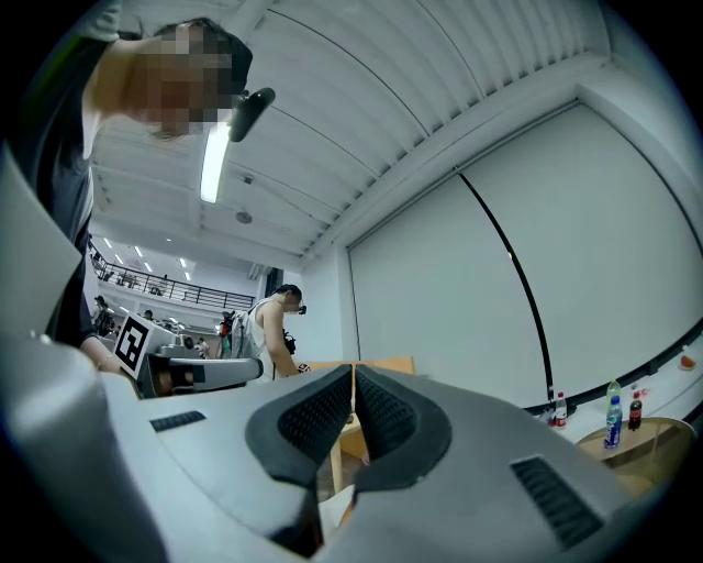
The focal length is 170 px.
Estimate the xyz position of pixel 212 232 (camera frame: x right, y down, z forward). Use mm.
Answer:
(-2276, -817, 2130)

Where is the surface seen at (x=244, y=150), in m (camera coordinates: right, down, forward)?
(-1.128, -1.372, 1.245)

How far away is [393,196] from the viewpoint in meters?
1.712

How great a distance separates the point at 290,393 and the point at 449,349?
140.8 cm

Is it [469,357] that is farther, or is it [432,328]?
[432,328]

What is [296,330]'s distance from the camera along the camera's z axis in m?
2.890

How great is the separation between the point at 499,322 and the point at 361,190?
6.540 feet

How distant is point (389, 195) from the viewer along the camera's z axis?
170.6cm

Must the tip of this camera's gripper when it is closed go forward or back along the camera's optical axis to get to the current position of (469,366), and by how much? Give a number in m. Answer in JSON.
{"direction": "forward", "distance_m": 0.893}

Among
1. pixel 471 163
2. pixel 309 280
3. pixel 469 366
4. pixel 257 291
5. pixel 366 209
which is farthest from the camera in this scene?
pixel 257 291

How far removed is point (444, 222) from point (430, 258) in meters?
0.376

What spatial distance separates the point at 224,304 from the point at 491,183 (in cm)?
876.2

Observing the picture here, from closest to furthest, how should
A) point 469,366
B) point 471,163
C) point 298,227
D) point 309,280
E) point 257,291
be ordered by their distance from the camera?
1. point 469,366
2. point 471,163
3. point 298,227
4. point 309,280
5. point 257,291

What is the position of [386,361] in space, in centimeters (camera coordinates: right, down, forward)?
(27.3, 66.3, 132.1)

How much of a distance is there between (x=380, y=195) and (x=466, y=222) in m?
0.960

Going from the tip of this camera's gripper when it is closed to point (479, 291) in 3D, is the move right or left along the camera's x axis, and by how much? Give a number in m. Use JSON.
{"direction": "right", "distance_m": 0.947}

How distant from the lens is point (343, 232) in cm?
224.2

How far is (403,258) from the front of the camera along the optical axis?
5.522 ft

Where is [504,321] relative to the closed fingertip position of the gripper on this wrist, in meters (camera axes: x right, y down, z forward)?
(1.042, 0.210, 0.784)

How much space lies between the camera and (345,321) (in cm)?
196.5

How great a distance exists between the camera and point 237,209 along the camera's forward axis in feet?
6.286

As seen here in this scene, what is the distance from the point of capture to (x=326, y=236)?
2.482m

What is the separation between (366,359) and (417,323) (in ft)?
2.483

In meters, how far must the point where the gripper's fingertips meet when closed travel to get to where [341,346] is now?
1.860

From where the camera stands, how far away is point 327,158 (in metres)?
1.520

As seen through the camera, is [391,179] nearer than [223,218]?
Yes

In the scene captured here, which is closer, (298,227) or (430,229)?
(430,229)
